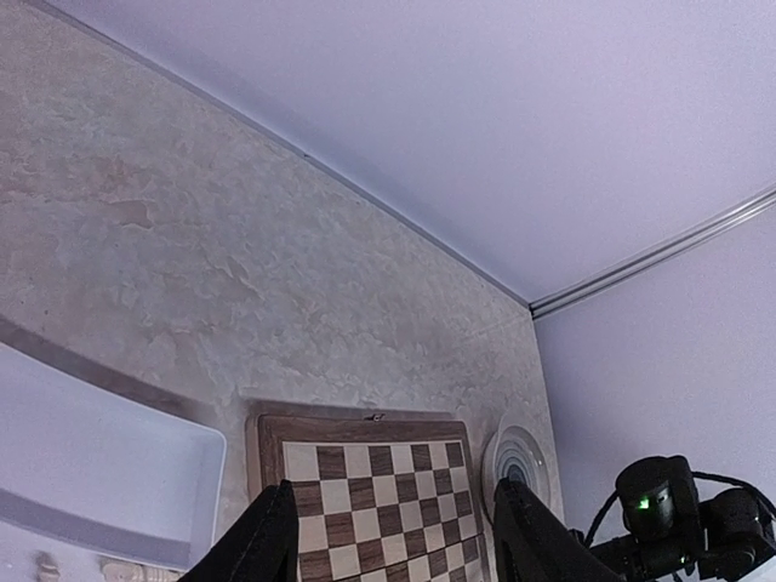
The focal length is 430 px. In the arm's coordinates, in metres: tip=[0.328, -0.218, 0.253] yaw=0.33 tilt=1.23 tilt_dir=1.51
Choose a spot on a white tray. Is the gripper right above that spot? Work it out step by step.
White tray: pixel (114, 478)
Spot straight below the gripper: (134, 509)
Offset right in the image ≈ -0.017 m
Offset up in the image ≈ 0.018 m
Image right, in the arm's axes = (cos(yaw), sin(yaw)) = (cos(0.33), sin(0.33)) = (0.946, 0.324)
Image up, in the arm's axes = (-sin(yaw), cos(yaw)) = (-0.324, 0.946)
Move = offset right × image right + offset up × image up = -0.017 × (0.946, 0.324) + 0.018 × (-0.324, 0.946) = (-0.022, 0.012) m
Target = tip + move = (0.328, -0.218) + (-0.022, 0.012) = (0.306, -0.206) m
Length of the move = √((-0.022)² + 0.012²) = 0.025 m
Lined up (within 0.02 m)? 0.025 ≥ 0.02, so no
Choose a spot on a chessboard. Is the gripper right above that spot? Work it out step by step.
Chessboard: pixel (386, 503)
Spot straight below the gripper: (134, 509)
Offset right in the image ≈ 0.223 m
Offset up in the image ≈ 0.036 m
Image right, in the arm's axes = (cos(yaw), sin(yaw)) = (cos(0.33), sin(0.33)) = (0.946, 0.324)
Image up, in the arm's axes = (-sin(yaw), cos(yaw)) = (-0.324, 0.946)
Move = offset right × image right + offset up × image up = 0.223 × (0.946, 0.324) + 0.036 × (-0.324, 0.946) = (0.199, 0.106) m
Target = tip + move = (0.328, -0.218) + (0.199, 0.106) = (0.527, -0.112) m
Length of the move = √(0.199² + 0.106²) = 0.225 m
Lined up (within 0.02 m)? 0.225 ≥ 0.02, so no
